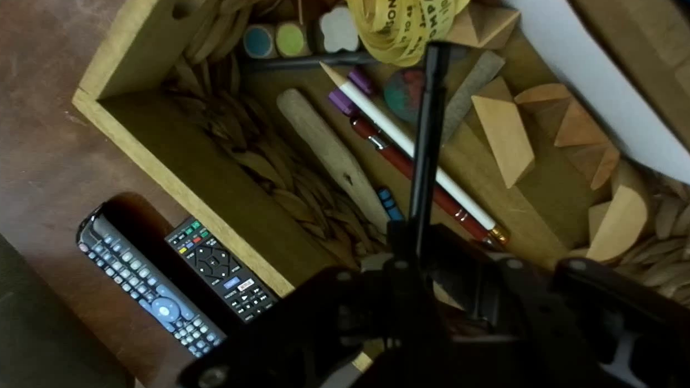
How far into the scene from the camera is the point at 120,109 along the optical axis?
0.196 meters

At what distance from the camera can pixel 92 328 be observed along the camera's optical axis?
43.2 cm

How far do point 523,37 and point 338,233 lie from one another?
0.533ft

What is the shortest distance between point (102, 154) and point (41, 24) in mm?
101

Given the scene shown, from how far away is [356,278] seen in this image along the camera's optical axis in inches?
4.73

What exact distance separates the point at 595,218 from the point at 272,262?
0.209m

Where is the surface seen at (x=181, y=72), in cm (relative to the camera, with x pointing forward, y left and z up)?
(22.0, 8.8, 6.5)

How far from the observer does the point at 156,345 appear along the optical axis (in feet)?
1.380

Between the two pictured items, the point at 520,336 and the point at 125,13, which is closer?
the point at 520,336

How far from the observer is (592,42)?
0.559 feet

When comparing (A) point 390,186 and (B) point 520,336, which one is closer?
(B) point 520,336

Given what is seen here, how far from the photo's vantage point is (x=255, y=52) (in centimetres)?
25.2

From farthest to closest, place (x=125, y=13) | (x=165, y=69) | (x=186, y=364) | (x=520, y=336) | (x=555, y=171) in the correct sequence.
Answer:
1. (x=186, y=364)
2. (x=555, y=171)
3. (x=165, y=69)
4. (x=125, y=13)
5. (x=520, y=336)

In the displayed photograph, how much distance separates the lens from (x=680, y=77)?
0.145m

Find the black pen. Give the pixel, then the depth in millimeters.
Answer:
(428, 143), 142 millimeters

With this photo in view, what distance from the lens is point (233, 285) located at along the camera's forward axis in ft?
1.120

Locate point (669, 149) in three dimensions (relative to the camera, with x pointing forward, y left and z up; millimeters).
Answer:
(190, -153, 21)

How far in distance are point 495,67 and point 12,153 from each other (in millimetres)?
394
